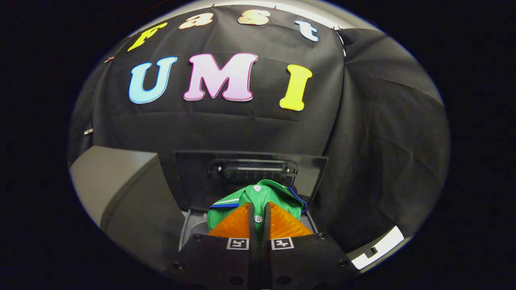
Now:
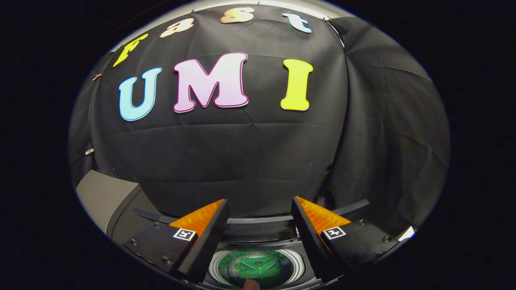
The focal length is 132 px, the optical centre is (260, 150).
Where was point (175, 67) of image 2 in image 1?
[191, 59]
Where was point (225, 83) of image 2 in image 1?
[234, 79]
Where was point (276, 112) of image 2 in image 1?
[275, 110]
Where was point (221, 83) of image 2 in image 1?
[231, 79]
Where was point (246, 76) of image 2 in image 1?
[254, 75]
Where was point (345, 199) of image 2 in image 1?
[329, 194]
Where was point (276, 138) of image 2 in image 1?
[271, 132]
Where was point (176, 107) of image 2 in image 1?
[186, 95]
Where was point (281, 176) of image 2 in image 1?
hidden
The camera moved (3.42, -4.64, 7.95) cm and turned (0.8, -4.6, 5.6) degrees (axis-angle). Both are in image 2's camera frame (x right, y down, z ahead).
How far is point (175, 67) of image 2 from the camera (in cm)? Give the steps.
Match in image 1: (191, 59)
Lens distortion: too large to triangulate
Depth by eye ~ 41.5 cm
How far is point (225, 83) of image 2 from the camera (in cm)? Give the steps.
Match in image 1: (234, 79)
Lens distortion: too large to triangulate
Depth by eye ~ 51.2 cm
